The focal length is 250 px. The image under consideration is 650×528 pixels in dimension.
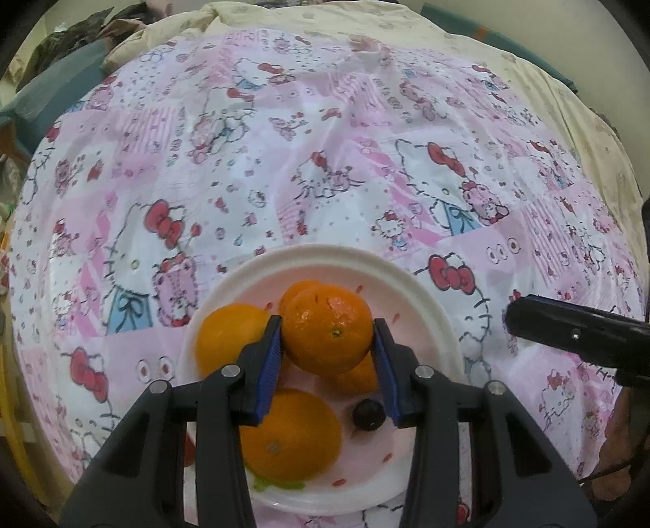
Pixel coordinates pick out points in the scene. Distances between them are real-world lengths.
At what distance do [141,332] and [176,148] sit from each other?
0.729 feet

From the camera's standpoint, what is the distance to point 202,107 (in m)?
0.27

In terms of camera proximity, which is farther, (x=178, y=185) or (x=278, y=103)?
(x=278, y=103)

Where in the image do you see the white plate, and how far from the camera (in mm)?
(441, 321), 165 mm

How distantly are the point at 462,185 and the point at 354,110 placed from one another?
6.77 inches

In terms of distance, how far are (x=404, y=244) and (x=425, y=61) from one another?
1.820ft

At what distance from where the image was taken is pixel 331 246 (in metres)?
0.19

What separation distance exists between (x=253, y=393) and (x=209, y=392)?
14mm

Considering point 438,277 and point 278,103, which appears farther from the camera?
point 278,103

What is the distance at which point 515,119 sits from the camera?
0.39 meters

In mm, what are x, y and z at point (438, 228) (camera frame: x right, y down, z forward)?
(106, -31, 219)

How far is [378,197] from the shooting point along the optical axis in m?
0.23

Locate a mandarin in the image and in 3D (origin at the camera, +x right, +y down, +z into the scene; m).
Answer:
(327,330), at (0.000, 0.028, 0.097)

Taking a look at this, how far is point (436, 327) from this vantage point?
0.544 feet

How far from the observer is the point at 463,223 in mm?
225

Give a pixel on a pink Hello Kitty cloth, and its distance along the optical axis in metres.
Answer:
[325, 163], 0.246 metres

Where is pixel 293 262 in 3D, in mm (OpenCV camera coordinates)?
(-25, 1, 186)

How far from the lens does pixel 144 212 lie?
197mm

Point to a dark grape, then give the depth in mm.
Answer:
[368,414], 142 mm

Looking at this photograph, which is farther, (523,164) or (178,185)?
(523,164)

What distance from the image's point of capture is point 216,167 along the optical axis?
226 millimetres
